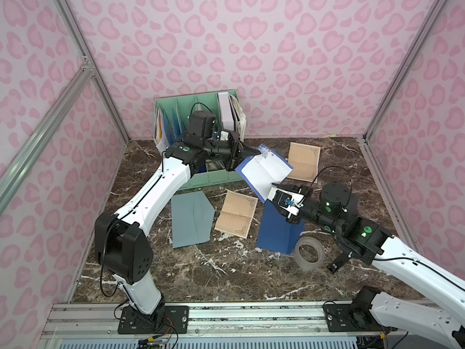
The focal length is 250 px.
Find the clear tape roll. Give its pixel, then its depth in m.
(308, 253), 0.879 m
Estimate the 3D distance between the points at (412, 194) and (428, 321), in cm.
58.9
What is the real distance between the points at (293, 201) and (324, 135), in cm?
80.1
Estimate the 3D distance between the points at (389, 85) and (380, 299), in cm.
83.1
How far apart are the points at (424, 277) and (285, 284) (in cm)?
44.5
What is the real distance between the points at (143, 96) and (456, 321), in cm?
117.5
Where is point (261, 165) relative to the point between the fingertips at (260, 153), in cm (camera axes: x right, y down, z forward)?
0.2, 3.4, -1.7
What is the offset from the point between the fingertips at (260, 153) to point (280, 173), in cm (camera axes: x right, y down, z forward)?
6.0, 6.0, 0.0
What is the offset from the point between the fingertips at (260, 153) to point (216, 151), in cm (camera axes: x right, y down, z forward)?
-12.2, -0.4, -7.0
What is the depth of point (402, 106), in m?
1.038
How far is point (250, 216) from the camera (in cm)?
96.8
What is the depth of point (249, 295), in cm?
79.6
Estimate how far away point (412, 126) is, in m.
0.983
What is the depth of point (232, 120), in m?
0.930
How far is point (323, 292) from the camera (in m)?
0.797
